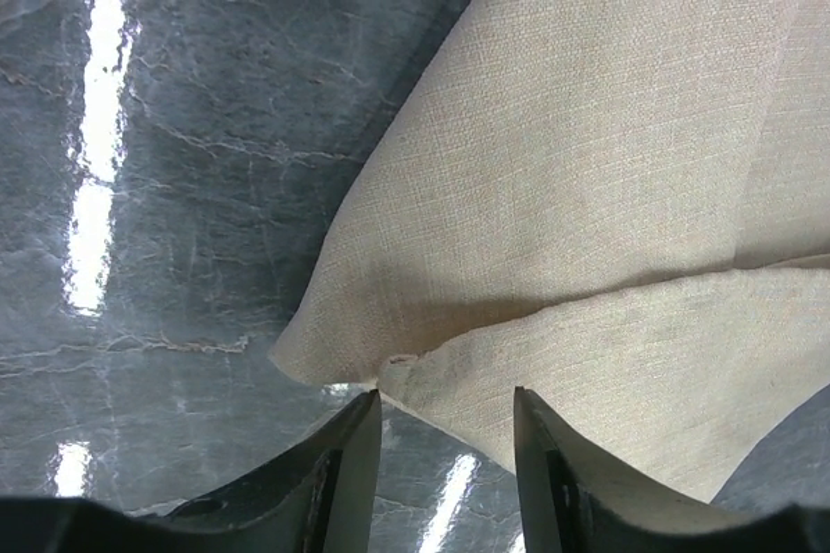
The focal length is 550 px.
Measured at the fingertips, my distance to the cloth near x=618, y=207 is 8.3 centimeters.
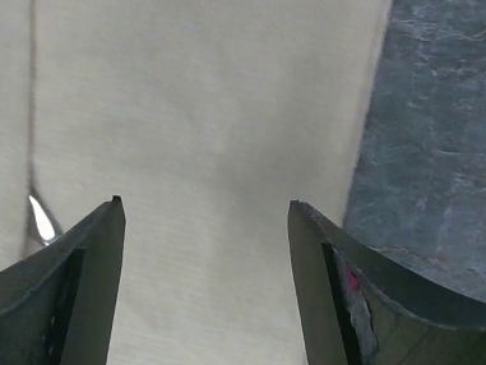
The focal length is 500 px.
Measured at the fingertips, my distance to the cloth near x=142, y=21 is 10.8 centimeters.
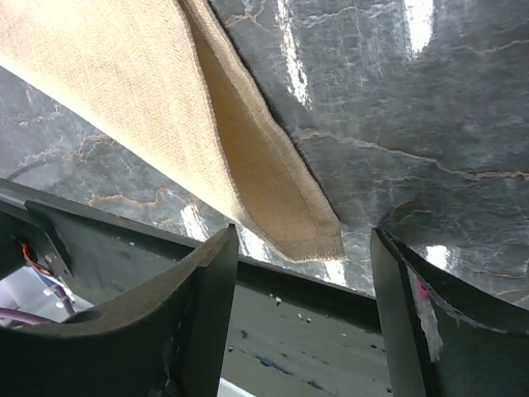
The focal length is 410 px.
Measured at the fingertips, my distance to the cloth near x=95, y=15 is 13.4 centimeters.
